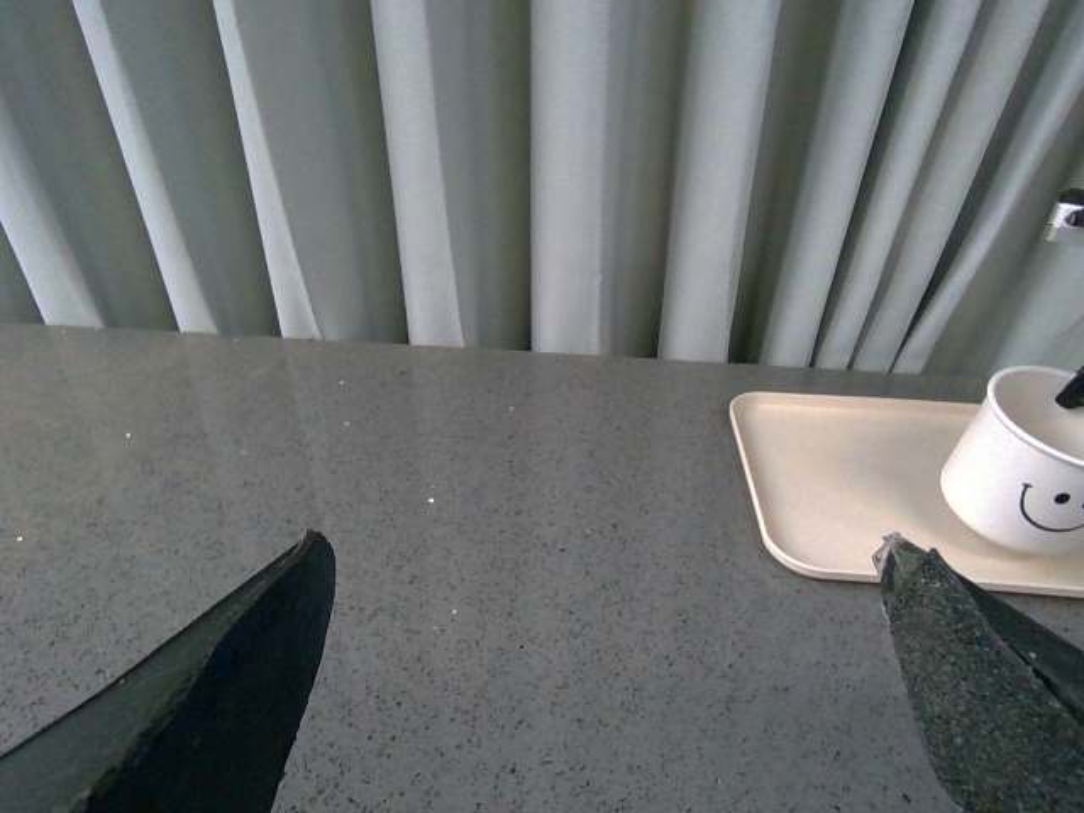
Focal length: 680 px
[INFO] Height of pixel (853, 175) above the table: 19.5 centimeters
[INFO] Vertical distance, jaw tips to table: 23.2 centimeters
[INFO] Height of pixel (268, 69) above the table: 26.8 centimeters
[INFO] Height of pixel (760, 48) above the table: 28.7 centimeters
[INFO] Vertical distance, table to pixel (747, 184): 18.3 centimeters
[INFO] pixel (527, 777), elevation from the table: 0.0 centimeters
